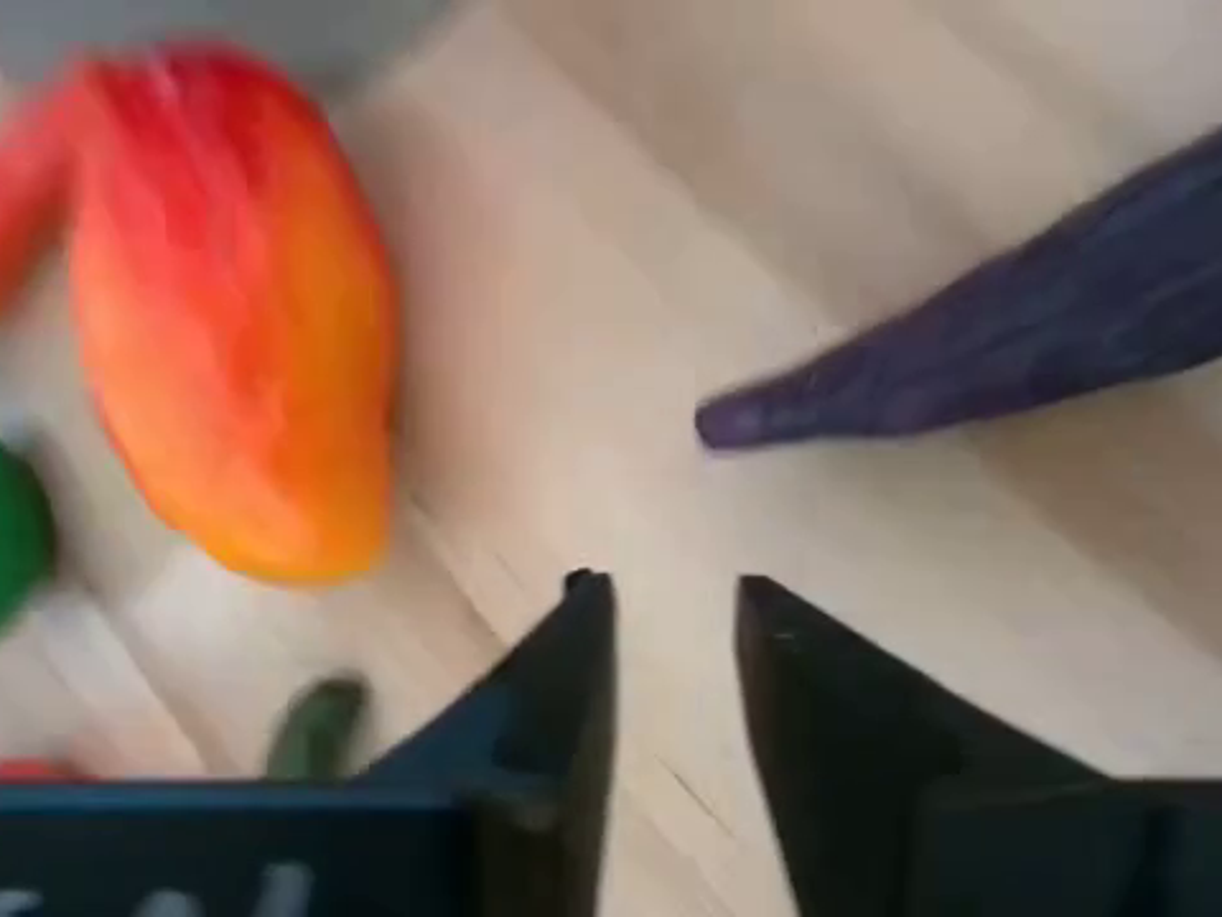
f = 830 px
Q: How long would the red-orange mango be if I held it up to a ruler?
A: 11.4 centimeters
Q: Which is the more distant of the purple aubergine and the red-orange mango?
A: The red-orange mango
